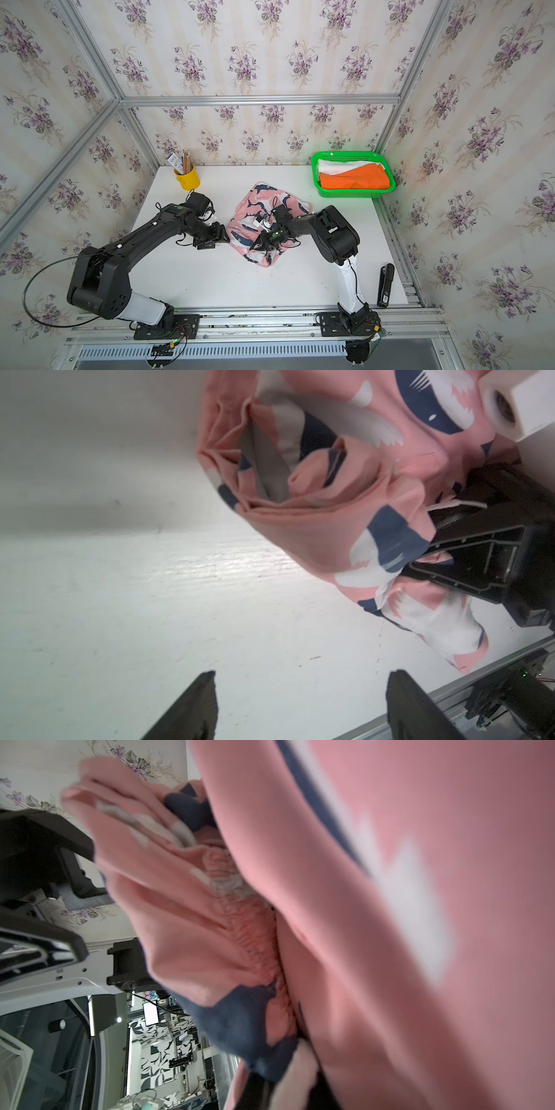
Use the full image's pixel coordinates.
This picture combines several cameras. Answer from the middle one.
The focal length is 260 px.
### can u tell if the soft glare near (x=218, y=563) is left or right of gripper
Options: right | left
left

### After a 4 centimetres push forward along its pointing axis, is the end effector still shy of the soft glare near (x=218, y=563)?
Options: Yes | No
Yes

